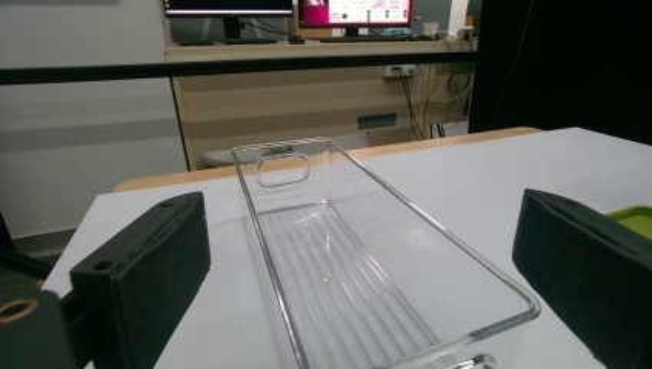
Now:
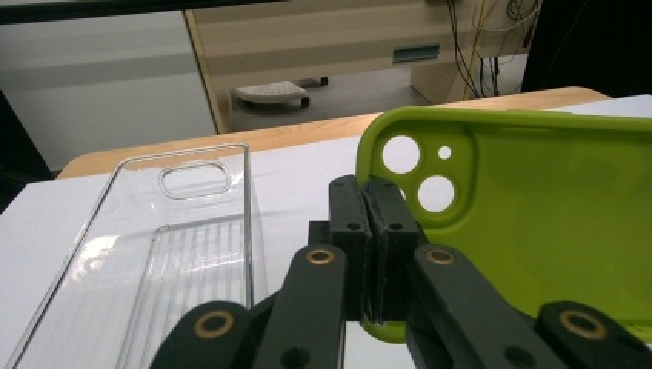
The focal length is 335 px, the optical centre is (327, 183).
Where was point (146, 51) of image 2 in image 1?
[132, 116]
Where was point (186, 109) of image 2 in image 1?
[165, 171]
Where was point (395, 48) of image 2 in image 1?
[360, 116]
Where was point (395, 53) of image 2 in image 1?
[360, 120]
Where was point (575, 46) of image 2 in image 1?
[505, 112]
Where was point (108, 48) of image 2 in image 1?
[93, 112]
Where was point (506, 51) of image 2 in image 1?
[450, 119]
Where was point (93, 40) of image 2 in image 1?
[78, 105]
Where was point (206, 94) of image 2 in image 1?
[187, 156]
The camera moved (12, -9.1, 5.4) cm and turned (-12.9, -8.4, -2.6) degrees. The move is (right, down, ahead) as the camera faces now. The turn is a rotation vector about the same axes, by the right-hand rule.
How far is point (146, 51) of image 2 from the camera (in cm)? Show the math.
Same point in image 1: (132, 116)
Lens distortion: small
Corrected for the turn = (132, 116) rotated by (12.9, 8.4, 2.6) degrees = (186, 32)
Shift in x = 186 - 146 = 40 px
Pixels from centre = 186 - 327 = -141 px
Depth = (focal length * move right - pixels from centre * move ahead) / shift = (335 * 12 - (-141) * 5.4) / 40 = (4020 - (-761.4)) / 40 = 4781.4 / 40 = 119.5 cm
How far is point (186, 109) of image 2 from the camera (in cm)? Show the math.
Same point in image 1: (165, 171)
Lens distortion: small
Corrected for the turn = (165, 171) rotated by (12.9, 8.4, 2.6) degrees = (220, 90)
Shift in x = 220 - 186 = 34 px
Pixels from centre = 220 - 327 = -107 px
Depth = (focal length * move right - pixels from centre * move ahead) / shift = (335 * 12 - (-107) * 5.4) / 34 = (4020 - (-577.8)) / 34 = 4597.8 / 34 = 135.2 cm
